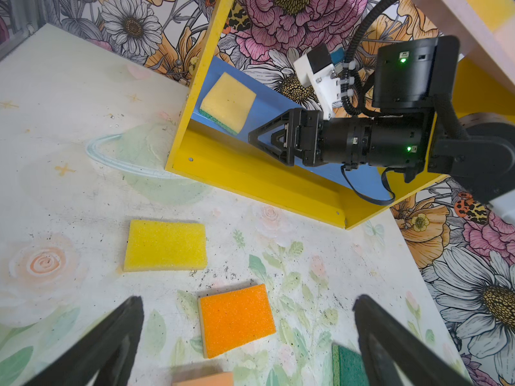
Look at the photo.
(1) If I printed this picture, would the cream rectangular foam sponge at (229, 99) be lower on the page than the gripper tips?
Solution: No
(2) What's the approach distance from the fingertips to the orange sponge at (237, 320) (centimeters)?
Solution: ~14.3 cm
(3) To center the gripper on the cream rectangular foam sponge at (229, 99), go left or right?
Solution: Left
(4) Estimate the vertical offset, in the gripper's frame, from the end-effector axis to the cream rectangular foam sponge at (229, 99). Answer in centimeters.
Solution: Up by 4.6 cm
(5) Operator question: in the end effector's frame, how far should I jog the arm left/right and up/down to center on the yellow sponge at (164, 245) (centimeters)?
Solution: Left by 12.5 cm and down by 13.4 cm
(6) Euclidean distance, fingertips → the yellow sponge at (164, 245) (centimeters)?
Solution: ~26.8 cm
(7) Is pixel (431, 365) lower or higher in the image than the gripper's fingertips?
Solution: Lower
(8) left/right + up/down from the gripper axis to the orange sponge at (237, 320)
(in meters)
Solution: Left by 0.016 m and down by 0.224 m
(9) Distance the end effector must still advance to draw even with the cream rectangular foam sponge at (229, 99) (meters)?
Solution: ~0.317 m
